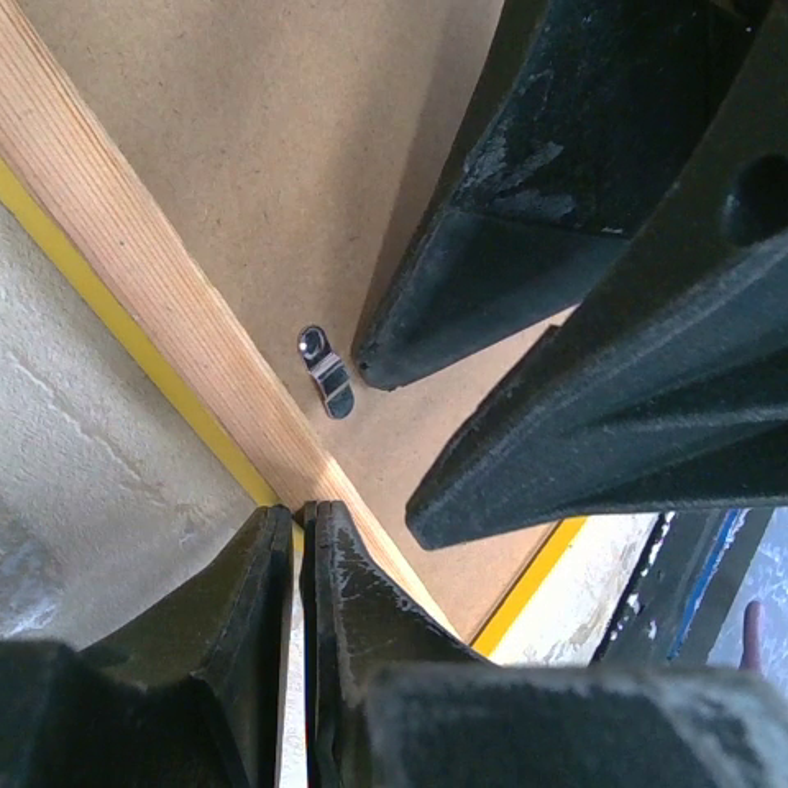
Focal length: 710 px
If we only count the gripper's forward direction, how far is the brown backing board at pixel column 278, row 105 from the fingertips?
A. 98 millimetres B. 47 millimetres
B.
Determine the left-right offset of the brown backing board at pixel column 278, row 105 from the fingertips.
3 millimetres to the left
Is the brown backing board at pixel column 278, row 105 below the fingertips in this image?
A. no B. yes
A.
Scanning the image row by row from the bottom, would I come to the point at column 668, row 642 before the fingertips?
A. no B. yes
B.
